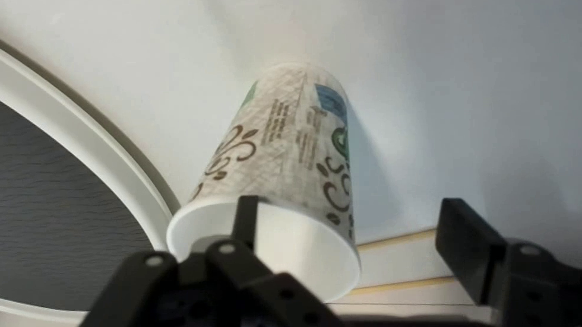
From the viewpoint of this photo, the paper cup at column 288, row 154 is 19 cm away.
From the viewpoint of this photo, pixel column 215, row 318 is 12 cm away.
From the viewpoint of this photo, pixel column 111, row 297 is 10 cm away.
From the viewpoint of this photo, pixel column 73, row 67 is 28 cm away.
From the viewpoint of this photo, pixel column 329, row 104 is 23 cm away.
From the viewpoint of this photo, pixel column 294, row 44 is 24 cm away.
